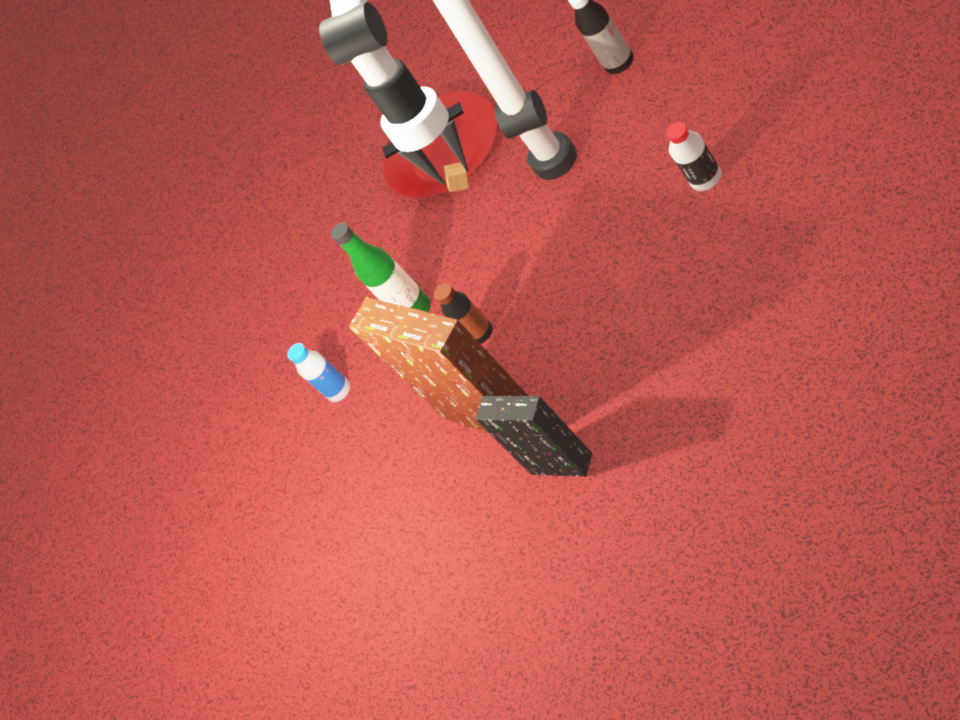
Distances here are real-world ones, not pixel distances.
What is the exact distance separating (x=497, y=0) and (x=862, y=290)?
1024 millimetres

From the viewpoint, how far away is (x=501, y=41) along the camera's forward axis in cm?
282.2

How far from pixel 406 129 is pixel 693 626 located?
74.1cm

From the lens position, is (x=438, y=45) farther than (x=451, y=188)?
Yes

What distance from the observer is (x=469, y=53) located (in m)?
2.410

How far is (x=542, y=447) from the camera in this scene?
2.197 meters

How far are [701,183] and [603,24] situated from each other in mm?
342

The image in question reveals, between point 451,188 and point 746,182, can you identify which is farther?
point 746,182

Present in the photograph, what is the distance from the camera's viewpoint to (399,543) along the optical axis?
2.352m

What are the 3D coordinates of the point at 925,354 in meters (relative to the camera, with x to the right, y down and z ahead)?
(0.586, -0.007, 2.087)

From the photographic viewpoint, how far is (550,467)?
225.4 centimetres

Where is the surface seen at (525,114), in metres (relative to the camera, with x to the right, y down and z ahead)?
(0.071, -0.383, 2.475)

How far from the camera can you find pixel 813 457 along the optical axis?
6.854ft

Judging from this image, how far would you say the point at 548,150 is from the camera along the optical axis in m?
2.547

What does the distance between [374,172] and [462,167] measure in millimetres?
684

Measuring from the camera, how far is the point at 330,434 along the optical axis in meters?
2.534

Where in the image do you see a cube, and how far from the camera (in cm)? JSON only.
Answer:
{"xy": [456, 177], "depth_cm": 213.9}

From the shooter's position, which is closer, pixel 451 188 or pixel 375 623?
pixel 451 188
